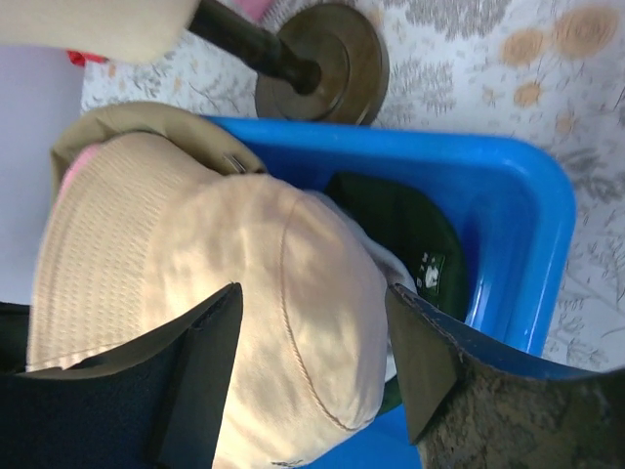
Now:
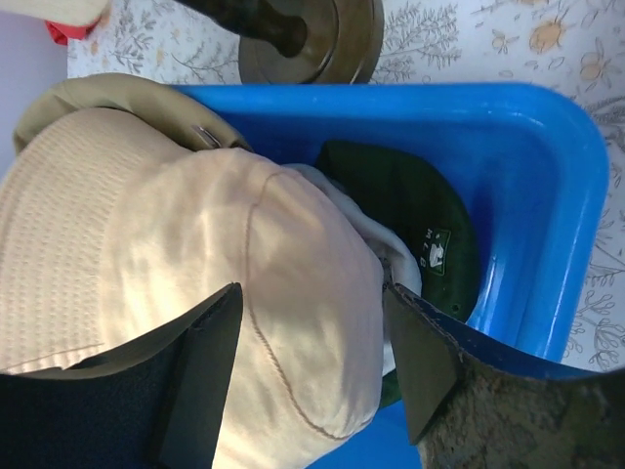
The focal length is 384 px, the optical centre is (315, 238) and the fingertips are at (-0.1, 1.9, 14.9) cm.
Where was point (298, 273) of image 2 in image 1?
[323, 283]
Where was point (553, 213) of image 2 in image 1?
[532, 244]
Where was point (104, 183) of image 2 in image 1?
[148, 198]
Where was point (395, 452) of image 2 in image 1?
[391, 456]
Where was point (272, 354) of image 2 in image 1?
[297, 351]
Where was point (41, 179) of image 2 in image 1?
[95, 192]
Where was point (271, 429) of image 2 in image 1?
[294, 416]
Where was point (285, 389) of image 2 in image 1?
[307, 382]
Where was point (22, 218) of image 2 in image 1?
[78, 225]
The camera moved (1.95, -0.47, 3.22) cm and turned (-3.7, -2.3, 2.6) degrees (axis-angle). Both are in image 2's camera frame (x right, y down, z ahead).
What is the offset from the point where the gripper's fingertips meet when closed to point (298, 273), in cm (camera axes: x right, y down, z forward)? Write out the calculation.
Match in image 1: (323, 283)
Lens distortion: small
Corrected for the turn = (323, 283) rotated by (3.7, 2.3, -2.6) degrees = (340, 257)
Disparity in x = 340 − 298 = 42 px
Pixels from centre = 340 − 315 = 25 px
Depth = (focal length × move right − pixels from centre × move ahead) / disparity = (384 × 1.95 − 25 × 3.22) / 42 = (748.8 − 80.5) / 42 = 668.3 / 42 = 15.9 cm
Right of the camera = (x − centre x) × depth / focal length = (298 − 315) × 15.9 / 384 = -0.7 cm
Down from the camera = (y − centre y) × depth / focal length = (273 − 238) × 15.9 / 384 = 1.4 cm
From the fingertips = (right, down, depth) − fingertips = (-0.7, 1.4, 15.9) − (-0.1, 1.9, 14.9) = (-0.6, -0.5, 1.0) cm
Between the fingers? maybe
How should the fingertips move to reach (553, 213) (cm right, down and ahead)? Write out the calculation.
Match in image 1: (532, 244)
Lens distortion: small
Corrected for the turn = (532, 244) rotated by (3.7, 2.3, -2.6) degrees = (553, 209)
Disparity in y = 209 − 213 = -4 px, too small to triangulate
Estimated depth ≈ 16.1 cm
Right of the camera = (x − centre x) × depth / focal length = (553 − 315) × 16.1 / 384 = 10.0 cm
Down from the camera = (y − centre y) × depth / focal length = (213 − 238) × 16.1 / 384 = -1.0 cm
From the fingertips = (right, down, depth) − fingertips = (10.0, -1.0, 16.1) − (-0.1, 1.9, 14.9) = (10.1, -2.9, 1.2) cm
Between the fingers? no
